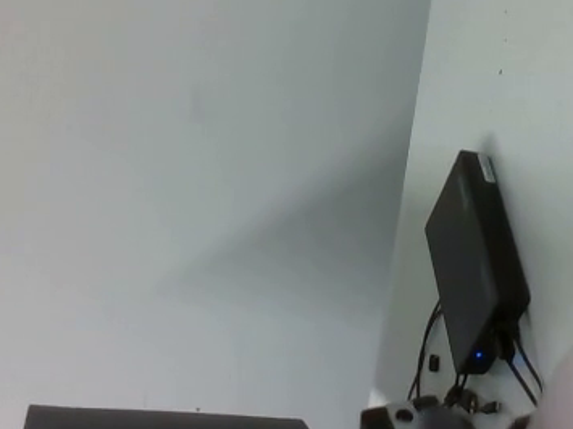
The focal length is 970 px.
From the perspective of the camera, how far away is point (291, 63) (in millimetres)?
1286

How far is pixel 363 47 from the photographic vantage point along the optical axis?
1302 millimetres

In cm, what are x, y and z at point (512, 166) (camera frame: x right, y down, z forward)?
(20.5, -4.3, 87.4)

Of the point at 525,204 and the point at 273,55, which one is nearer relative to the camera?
the point at 525,204

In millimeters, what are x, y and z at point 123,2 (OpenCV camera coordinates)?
(-201, -264, 1229)

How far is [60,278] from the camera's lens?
126.4 centimetres

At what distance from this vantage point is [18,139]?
1.23m

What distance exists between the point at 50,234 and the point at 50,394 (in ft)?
0.69

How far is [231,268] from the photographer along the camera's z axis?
1313 millimetres

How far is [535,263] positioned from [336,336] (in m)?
0.59

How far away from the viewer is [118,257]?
4.189ft

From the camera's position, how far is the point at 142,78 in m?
1.25

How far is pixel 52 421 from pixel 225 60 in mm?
506

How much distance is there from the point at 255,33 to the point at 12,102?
0.31 m

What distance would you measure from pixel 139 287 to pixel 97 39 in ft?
1.06

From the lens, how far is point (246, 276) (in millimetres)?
1319

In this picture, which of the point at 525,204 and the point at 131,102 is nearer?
the point at 525,204

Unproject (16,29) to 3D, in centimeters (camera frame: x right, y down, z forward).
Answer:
(-32.4, -22.4, 120.7)

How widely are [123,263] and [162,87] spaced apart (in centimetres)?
23.3

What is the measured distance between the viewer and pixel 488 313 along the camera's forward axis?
827mm
